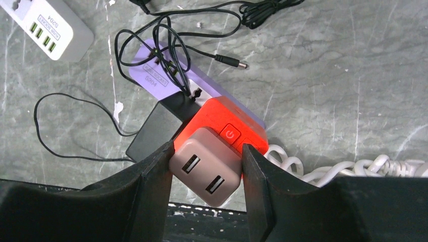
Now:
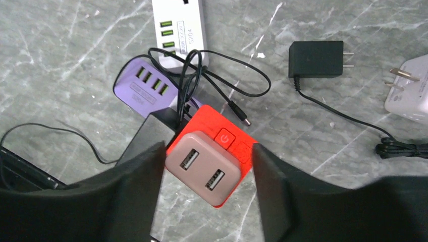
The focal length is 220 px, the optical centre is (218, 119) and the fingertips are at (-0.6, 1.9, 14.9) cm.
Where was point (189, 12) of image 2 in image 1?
[39, 5]
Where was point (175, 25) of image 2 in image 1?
[38, 23]
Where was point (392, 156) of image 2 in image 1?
[260, 21]
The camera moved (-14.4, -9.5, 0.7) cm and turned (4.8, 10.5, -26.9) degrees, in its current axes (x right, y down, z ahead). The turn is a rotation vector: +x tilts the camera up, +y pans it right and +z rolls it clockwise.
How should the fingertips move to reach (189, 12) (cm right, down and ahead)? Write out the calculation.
Same point in image 1: (39, 5)
Lens distortion: small
Corrected for the turn = (39, 5) rotated by (-4.8, -10.5, 26.9) degrees = (55, -72)
Shift in x = 55 − 189 = -134 px
Pixels from centre = 55 − 218 = -163 px
Depth = (focal length × move right − pixels from centre × move ahead) / shift = (220 × (-14.4) − (-163) × 0.7) / (-134) = (-3168 − (-114.1)) / (-134) = -3053.9 / (-134) = 22.8 cm
Right of the camera = (x − centre x) × depth / focal length = (189 − 218) × 22.8 / 220 = -3.0 cm
Down from the camera = (y − centre y) × depth / focal length = (12 − 119) × 22.8 / 220 = -11.1 cm
Offset = (right, down, depth) − fingertips = (-3.0, -11.1, 22.8) − (-0.6, 1.9, 14.9) = (-2.4, -13.0, 7.9) cm
Between the fingers? no
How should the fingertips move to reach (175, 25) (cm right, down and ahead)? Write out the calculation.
Same point in image 1: (38, 23)
Lens distortion: small
Corrected for the turn = (38, 23) rotated by (-4.8, -10.5, 26.9) degrees = (44, -57)
Shift in x = 44 − 175 = -131 px
Pixels from centre = 44 − 218 = -174 px
Depth = (focal length × move right − pixels from centre × move ahead) / shift = (220 × (-14.4) − (-174) × 0.7) / (-131) = (-3168 − (-121.8)) / (-131) = -3046.2 / (-131) = 23.3 cm
Right of the camera ≈ -4.6 cm
Down from the camera ≈ -10.1 cm
Offset = (right, down, depth) − fingertips = (-4.6, -10.1, 23.3) − (-0.6, 1.9, 14.9) = (-4.0, -12.0, 8.4) cm
Between the fingers? no
